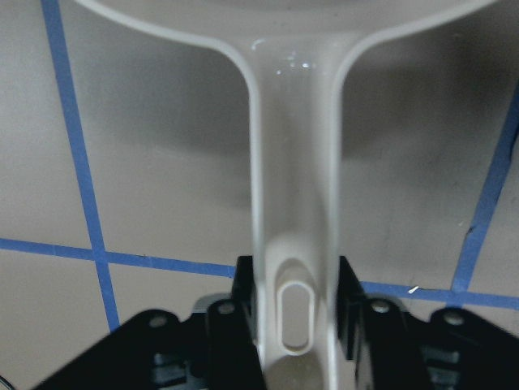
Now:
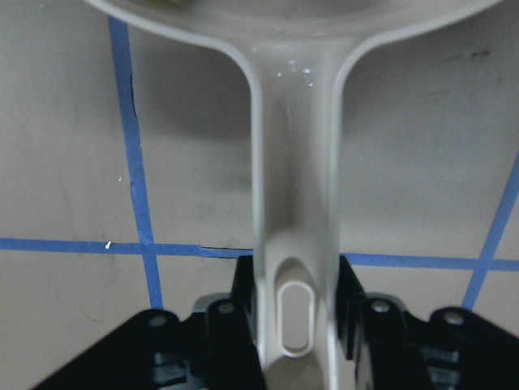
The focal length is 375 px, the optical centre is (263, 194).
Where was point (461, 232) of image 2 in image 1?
out of view
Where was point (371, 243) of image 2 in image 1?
out of view
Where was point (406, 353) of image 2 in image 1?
on the gripper
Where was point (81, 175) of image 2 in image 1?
[418, 218]
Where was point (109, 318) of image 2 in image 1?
hidden
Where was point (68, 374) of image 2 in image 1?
on the gripper
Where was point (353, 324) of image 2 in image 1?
on the gripper
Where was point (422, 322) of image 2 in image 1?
on the gripper
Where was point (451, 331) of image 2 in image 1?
on the gripper
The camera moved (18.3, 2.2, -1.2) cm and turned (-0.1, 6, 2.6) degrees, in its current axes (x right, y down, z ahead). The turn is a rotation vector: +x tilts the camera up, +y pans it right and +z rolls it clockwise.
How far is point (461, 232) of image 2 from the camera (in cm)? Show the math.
In image 1: out of view, so can't triangulate
Depth ≈ 24.9 cm
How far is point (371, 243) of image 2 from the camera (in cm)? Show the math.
In image 1: out of view, so can't triangulate
Depth ≈ 25.3 cm
